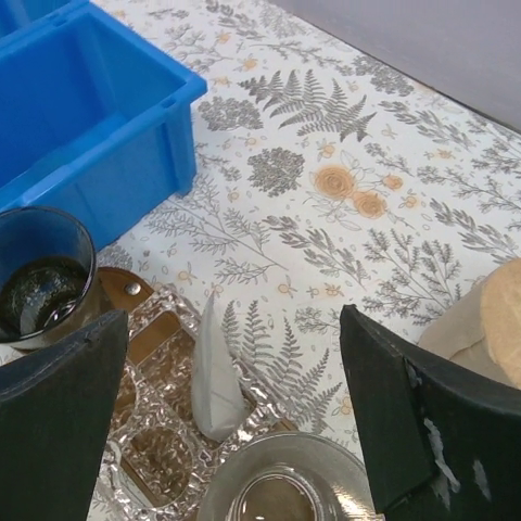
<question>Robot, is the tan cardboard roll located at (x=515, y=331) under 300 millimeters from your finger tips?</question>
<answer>Yes</answer>
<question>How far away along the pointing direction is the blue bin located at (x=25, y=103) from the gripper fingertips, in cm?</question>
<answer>Roughly 27.6 centimeters ahead of the tips.</answer>
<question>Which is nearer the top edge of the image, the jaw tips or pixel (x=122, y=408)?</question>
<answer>The jaw tips are nearer the top of the image than pixel (x=122, y=408).</answer>
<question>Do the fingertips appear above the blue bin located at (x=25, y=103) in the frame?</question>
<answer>No.</answer>
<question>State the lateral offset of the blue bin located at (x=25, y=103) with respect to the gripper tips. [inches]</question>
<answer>About 7.5 inches left, I think.</answer>
